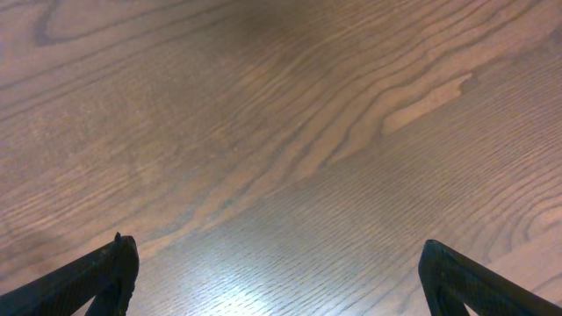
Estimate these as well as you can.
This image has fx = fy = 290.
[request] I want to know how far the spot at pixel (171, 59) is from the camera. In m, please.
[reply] 0.302m
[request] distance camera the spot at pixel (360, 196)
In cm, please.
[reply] 30.7cm
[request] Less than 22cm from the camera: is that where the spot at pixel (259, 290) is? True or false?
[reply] False
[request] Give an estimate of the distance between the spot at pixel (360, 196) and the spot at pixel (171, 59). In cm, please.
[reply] 24.9cm
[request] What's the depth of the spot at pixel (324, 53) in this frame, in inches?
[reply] 12.2in
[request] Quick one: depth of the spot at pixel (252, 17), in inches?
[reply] 12.1in
